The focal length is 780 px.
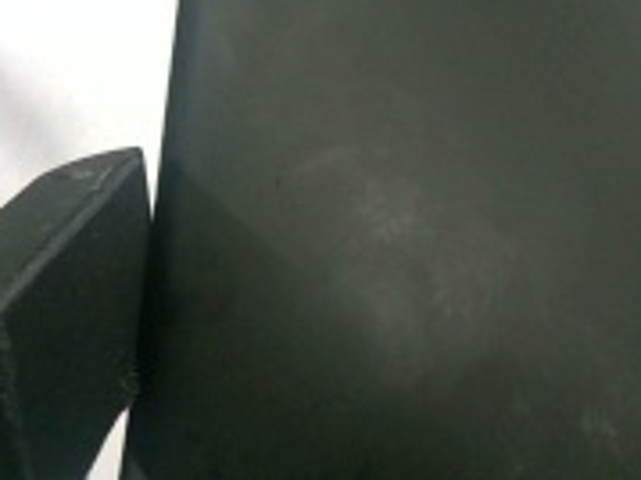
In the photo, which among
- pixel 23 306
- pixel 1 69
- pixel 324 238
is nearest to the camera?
pixel 23 306

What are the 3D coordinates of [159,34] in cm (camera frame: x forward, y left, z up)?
(26.0, 5.2, 6.8)

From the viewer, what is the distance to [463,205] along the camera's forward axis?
0.092 metres

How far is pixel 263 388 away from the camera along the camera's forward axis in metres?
0.088

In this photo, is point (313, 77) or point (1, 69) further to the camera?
point (1, 69)

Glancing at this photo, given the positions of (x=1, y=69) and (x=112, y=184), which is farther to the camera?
(x=1, y=69)

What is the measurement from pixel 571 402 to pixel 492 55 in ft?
0.148

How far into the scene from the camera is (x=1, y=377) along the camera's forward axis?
2.60 inches

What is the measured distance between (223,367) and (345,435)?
0.016 metres

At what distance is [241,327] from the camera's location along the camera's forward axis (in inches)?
3.58

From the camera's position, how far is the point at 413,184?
0.094m

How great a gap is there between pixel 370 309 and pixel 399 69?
0.107ft

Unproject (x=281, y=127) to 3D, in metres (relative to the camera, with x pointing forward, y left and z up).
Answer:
(0.100, 0.005, 0.014)

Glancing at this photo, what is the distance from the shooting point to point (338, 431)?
0.085 m

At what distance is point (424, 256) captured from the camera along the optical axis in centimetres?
9.1

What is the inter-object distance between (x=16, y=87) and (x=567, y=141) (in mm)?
225

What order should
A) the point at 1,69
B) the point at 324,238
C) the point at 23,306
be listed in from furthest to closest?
the point at 1,69
the point at 324,238
the point at 23,306

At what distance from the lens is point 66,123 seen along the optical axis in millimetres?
255

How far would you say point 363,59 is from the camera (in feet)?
0.335

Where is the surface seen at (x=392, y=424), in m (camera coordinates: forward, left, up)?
(0.085, -0.008, -0.020)

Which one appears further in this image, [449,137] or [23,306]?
[449,137]

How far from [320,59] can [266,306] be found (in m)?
0.034

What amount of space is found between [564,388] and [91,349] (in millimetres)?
49
